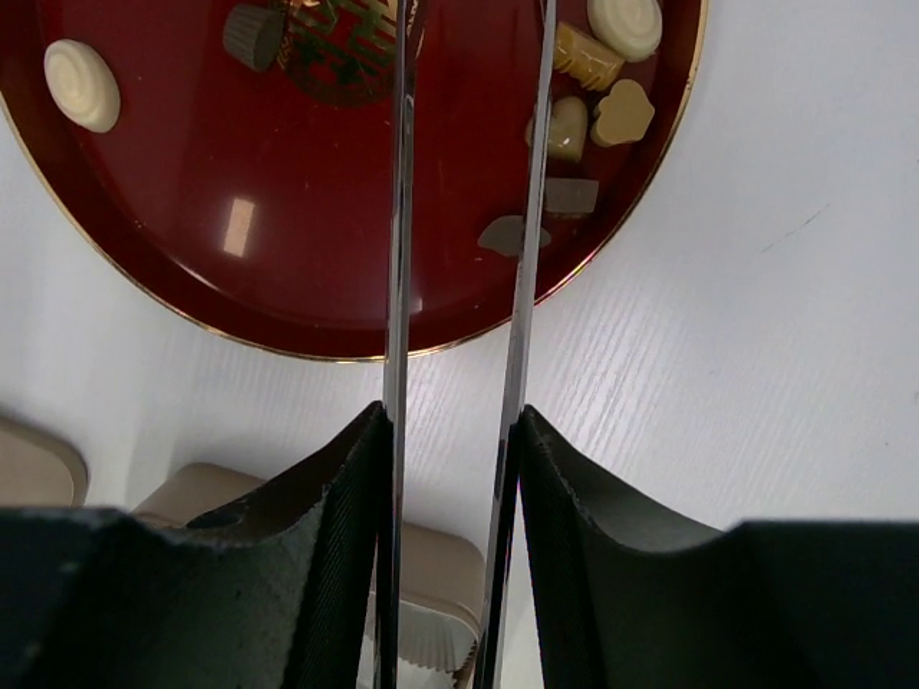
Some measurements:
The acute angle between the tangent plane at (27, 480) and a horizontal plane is 5 degrees.
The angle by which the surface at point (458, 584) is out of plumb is 1 degree.
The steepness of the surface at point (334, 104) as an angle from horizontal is 2 degrees.
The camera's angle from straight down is 14 degrees.
